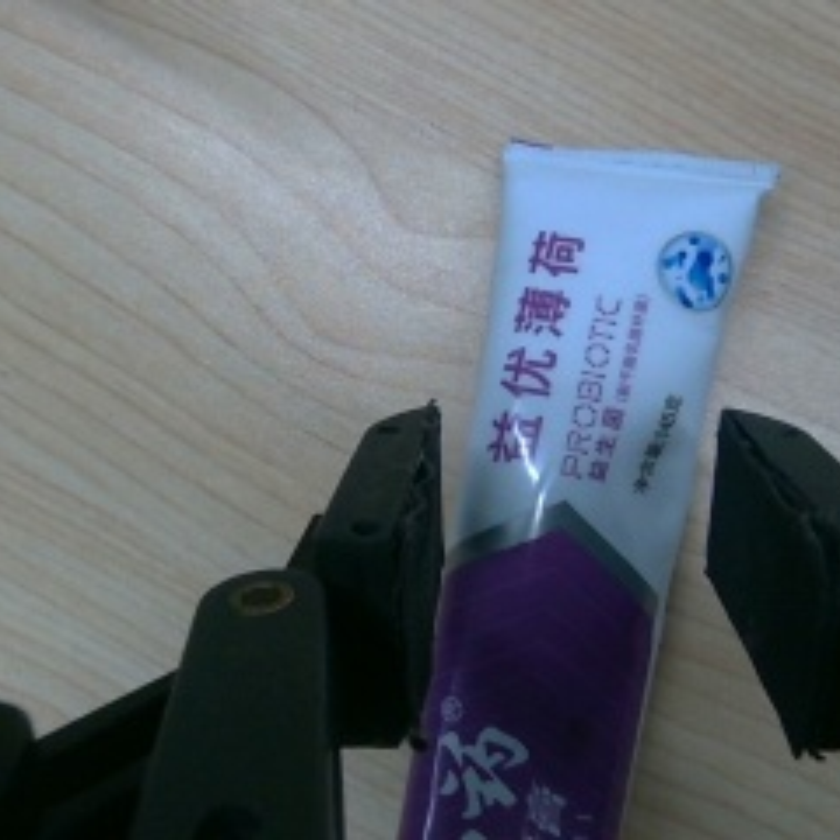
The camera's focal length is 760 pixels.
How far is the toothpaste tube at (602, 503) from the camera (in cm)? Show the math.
Real span ≈ 3.6 cm
Endpoints: (465, 483), (683, 516)
Span in pixels = √((683 - 465)² + (516 - 483)²) = 220 px
Distance = focal length × real span / span in pixels = 760 × 3.6 / 220 = 12.4 cm
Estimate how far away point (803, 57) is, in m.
0.135
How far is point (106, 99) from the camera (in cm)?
14.6
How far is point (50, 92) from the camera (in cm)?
14.8
